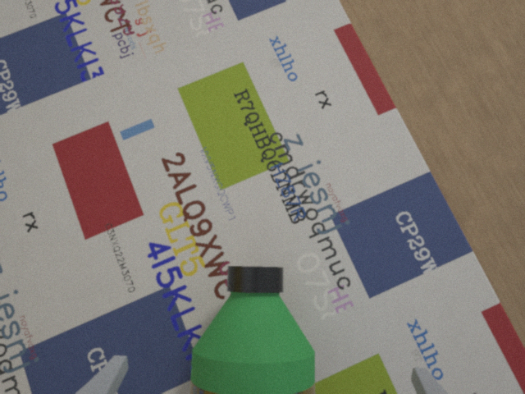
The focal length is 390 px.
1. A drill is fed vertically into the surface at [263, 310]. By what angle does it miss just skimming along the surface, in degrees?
52
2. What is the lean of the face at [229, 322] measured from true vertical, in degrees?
43
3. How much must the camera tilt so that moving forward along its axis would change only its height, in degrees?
11
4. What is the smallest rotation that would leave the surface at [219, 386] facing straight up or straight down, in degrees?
27
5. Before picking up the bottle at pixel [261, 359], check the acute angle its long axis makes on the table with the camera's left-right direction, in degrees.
89
